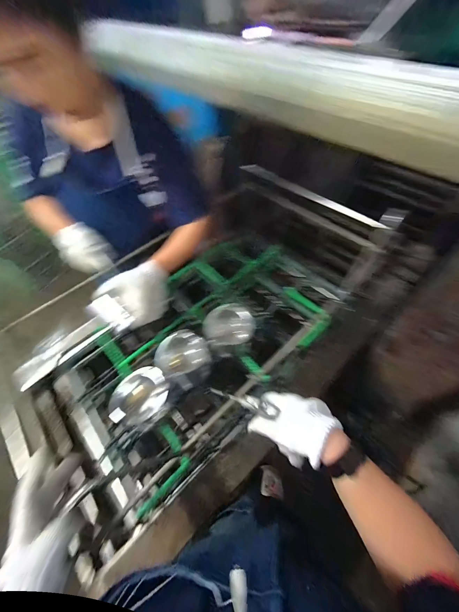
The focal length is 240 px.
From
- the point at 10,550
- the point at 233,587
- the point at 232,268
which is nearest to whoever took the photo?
the point at 233,587

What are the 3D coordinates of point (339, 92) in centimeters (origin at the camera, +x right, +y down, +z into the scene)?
(30.9, -59.9, 68.2)

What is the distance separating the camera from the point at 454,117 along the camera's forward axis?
572 mm

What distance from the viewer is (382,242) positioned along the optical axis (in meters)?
0.74

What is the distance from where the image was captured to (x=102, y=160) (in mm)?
565

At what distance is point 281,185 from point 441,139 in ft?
1.37

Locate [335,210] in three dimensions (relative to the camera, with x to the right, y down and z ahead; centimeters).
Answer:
(35.4, -32.0, 81.1)

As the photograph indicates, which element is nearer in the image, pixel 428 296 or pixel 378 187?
pixel 428 296

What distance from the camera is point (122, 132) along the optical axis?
54.1 centimetres

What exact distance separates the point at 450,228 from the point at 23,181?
3.647 ft

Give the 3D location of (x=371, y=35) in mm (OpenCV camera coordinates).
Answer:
(905, -1725, 1548)

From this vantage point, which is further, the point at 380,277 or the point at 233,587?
the point at 380,277

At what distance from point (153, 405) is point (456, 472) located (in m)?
0.97

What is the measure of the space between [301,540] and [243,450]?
229 mm

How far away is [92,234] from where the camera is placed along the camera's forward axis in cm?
65.2

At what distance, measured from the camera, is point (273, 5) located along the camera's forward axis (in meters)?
1.63

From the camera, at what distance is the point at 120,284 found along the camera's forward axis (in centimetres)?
58.4

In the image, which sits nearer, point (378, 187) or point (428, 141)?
point (428, 141)

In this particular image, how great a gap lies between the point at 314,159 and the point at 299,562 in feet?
3.24

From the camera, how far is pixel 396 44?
1519mm

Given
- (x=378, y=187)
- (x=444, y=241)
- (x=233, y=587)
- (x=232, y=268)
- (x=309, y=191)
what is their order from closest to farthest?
(x=233, y=587) → (x=444, y=241) → (x=378, y=187) → (x=309, y=191) → (x=232, y=268)

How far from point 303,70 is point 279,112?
0.348 ft

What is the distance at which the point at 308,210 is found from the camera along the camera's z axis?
2.781 feet
